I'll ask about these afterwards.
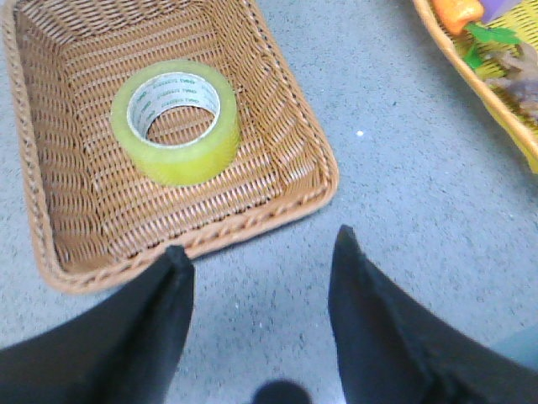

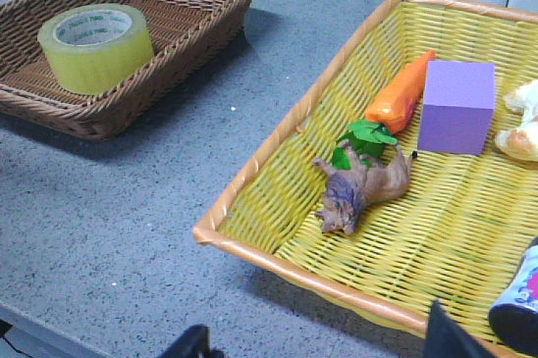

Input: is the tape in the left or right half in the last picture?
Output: left
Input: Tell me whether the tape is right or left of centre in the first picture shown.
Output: left
